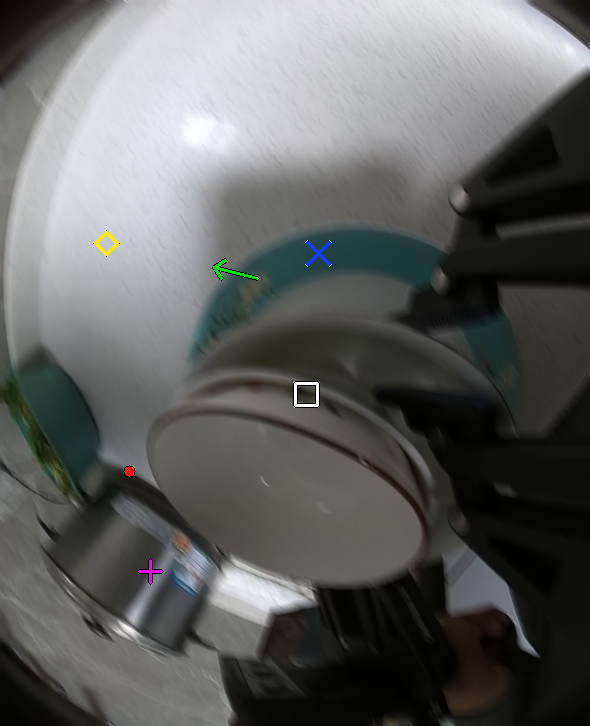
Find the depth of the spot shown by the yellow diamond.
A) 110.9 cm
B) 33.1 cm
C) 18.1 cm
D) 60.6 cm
C
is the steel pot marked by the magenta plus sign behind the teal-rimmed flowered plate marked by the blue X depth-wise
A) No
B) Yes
B
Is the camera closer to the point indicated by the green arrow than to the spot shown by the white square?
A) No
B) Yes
A
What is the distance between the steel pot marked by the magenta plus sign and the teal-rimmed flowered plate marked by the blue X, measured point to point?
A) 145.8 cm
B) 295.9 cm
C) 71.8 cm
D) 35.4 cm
D
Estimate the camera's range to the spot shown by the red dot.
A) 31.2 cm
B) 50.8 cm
A
